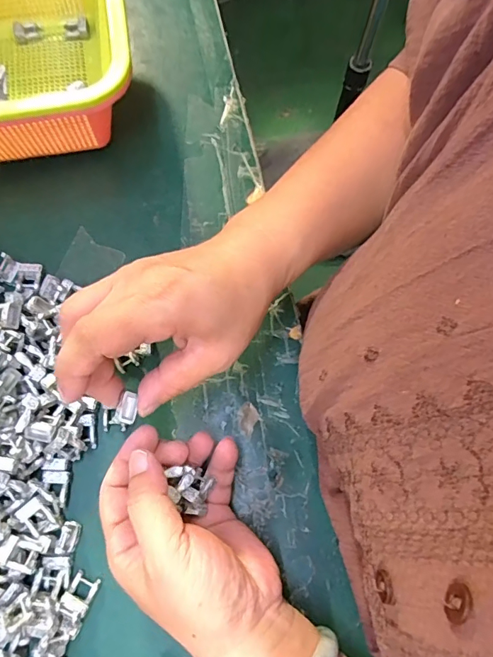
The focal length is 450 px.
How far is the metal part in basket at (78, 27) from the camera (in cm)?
38.8
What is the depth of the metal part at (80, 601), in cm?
26.8
